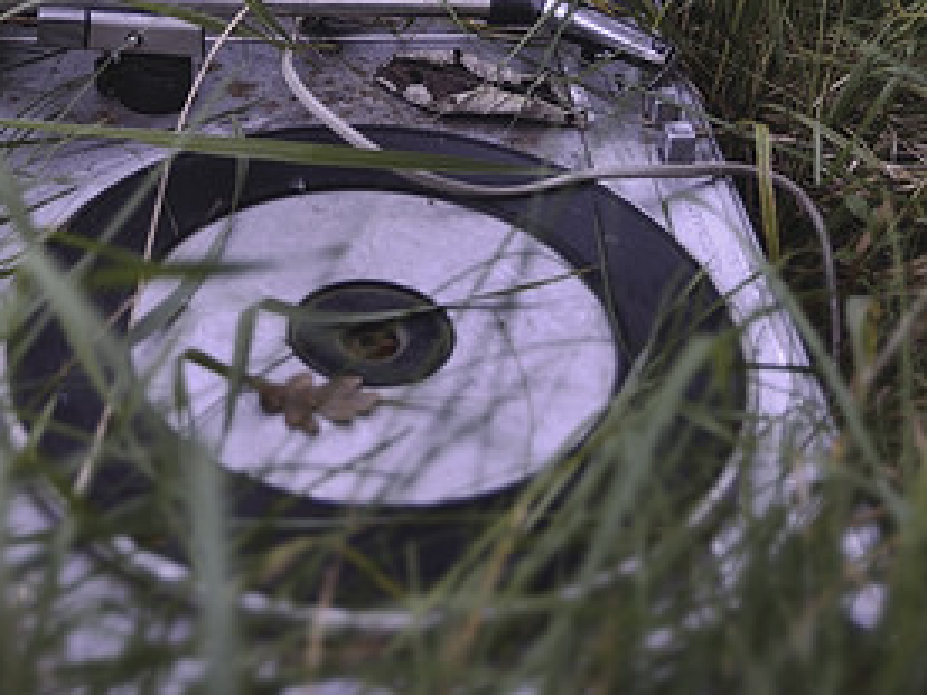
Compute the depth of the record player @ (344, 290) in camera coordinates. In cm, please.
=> It's 99.0 cm away.
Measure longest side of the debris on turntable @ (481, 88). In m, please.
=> My estimate is 0.103 m.
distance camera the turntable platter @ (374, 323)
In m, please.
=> About 0.969 m from the camera.
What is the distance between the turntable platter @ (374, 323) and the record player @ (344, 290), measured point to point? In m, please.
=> My estimate is 0.028 m.
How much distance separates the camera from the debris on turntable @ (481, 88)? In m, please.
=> It's roughly 1.107 m from the lens.
